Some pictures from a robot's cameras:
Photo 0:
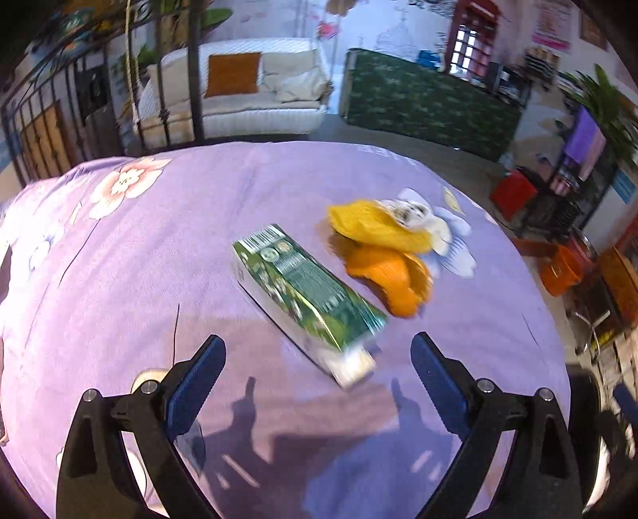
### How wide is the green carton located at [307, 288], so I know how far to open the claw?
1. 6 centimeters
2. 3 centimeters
1

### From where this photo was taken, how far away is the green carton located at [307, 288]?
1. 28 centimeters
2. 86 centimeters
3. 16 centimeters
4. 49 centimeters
3

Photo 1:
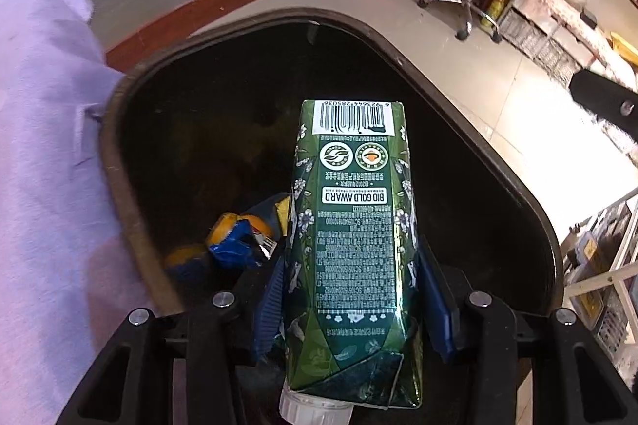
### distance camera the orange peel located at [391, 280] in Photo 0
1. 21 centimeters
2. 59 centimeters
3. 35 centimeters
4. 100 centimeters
1

